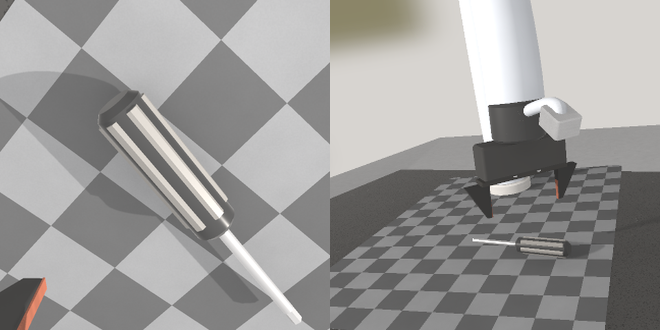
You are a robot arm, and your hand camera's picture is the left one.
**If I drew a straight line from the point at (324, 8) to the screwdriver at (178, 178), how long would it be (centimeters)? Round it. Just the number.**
9

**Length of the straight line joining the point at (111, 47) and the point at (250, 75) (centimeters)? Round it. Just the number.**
6

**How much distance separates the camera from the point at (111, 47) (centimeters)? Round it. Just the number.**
17

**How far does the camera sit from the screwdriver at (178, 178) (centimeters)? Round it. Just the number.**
17

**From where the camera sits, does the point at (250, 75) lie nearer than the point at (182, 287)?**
yes

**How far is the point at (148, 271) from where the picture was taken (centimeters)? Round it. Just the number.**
22

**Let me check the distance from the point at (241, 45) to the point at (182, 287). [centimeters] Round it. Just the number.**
13

